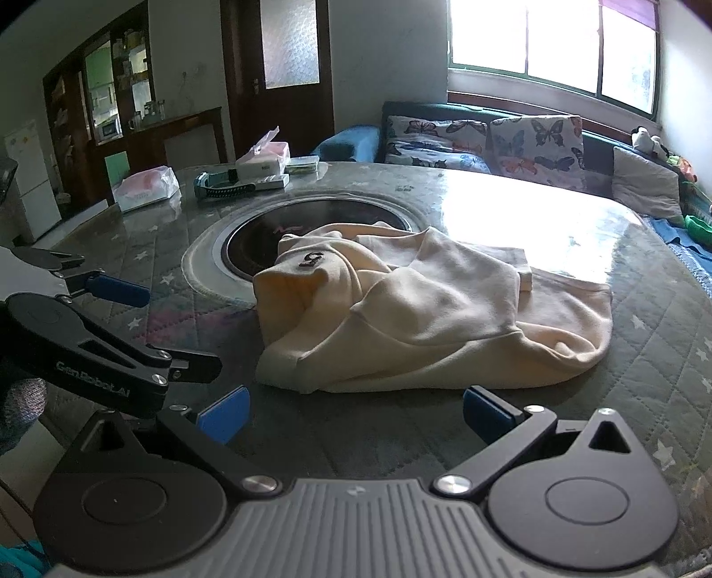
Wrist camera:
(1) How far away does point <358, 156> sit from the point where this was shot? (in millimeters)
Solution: about 1457 mm
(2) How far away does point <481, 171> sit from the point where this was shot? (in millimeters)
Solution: about 1606 mm
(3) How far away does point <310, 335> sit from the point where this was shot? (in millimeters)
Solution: about 218 mm
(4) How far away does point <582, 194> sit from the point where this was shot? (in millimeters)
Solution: about 560 mm
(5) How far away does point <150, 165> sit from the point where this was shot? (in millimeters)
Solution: about 2331 mm
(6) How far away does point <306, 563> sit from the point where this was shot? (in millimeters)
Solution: about 38 mm
